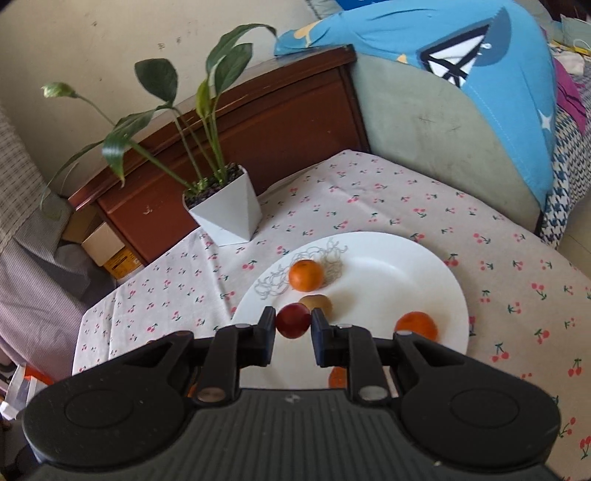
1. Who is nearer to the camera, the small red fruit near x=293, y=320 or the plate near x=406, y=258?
the small red fruit
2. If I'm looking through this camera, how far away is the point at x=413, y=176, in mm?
~328 mm
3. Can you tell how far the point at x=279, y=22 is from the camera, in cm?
~59.0 cm
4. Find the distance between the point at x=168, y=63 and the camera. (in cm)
~30.4 cm
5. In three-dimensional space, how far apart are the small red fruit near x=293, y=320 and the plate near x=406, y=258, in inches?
~5.7 in
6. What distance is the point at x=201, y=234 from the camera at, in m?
~0.428 m
